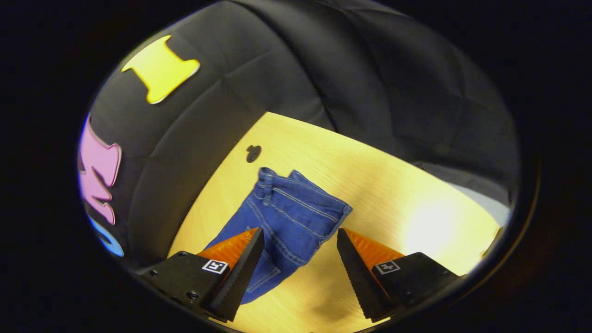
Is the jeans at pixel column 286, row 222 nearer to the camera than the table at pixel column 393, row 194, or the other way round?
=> the table
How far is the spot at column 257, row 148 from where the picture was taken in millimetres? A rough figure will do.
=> around 392 mm
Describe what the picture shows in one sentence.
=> A fisheye view shows a pair of folded blue jeans on a light wood surface between two black and orange gripper fingers, with dark padded material and colorful letter-like shapes behind.
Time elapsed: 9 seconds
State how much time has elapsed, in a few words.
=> 9 seconds
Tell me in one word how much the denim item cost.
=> Unknown
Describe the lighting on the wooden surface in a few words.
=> Bright, with a strong glare on the right
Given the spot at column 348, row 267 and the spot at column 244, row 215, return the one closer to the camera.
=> the spot at column 348, row 267
